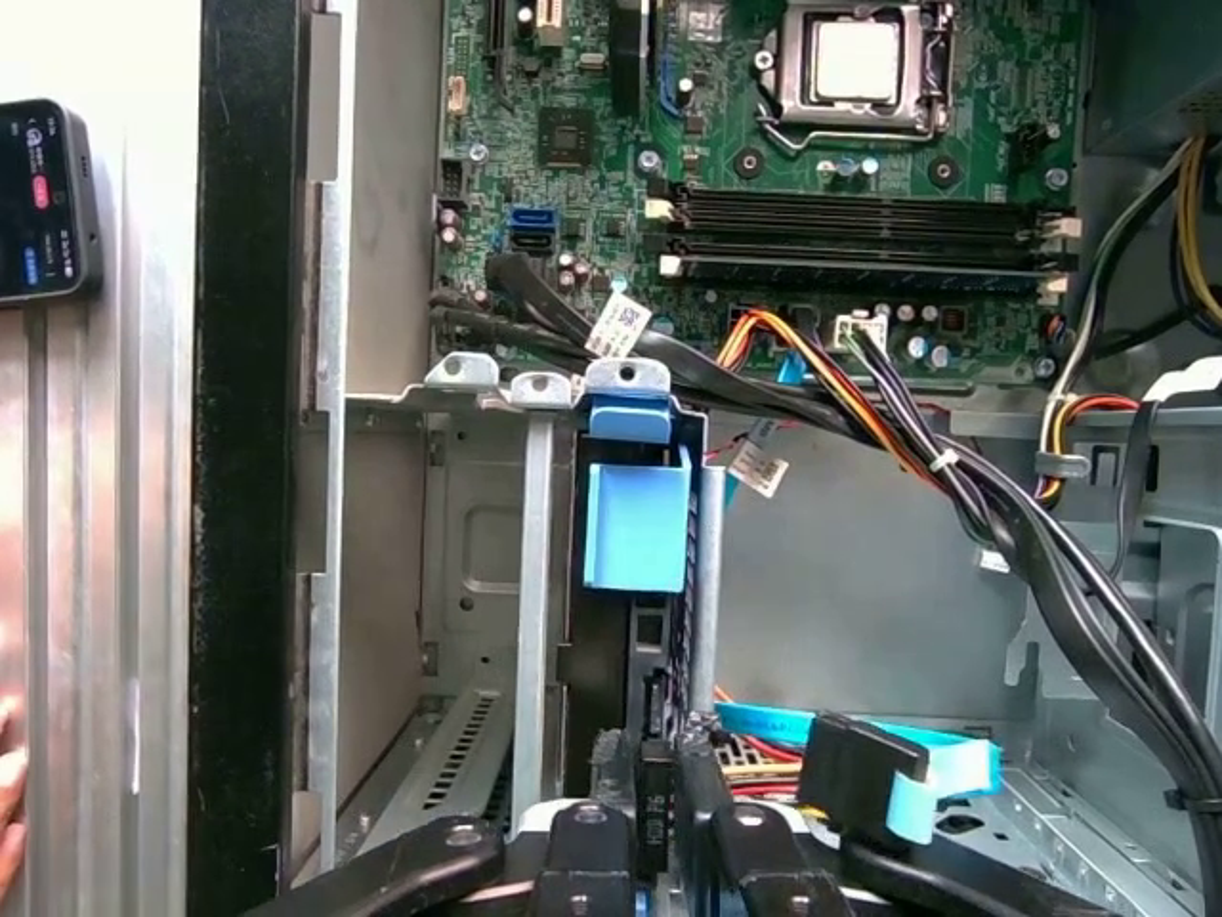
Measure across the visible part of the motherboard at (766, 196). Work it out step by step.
True span ≈ 24.3 cm
Edge pixels: (438, 196), (1072, 196)
Span in the image = 1072 − 438 = 634 px
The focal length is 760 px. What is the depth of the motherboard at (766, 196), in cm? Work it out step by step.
Distance = focal length × true span / span in the image = 760 × 24.3 / 634 = 29.1 cm
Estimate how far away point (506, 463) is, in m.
0.311
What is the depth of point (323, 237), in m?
0.145
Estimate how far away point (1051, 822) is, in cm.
25.2
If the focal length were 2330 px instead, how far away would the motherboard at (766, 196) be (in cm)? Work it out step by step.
Distance = focal length × true span / span in the image = 2330 × 24.3 / 634 = 89.3 cm
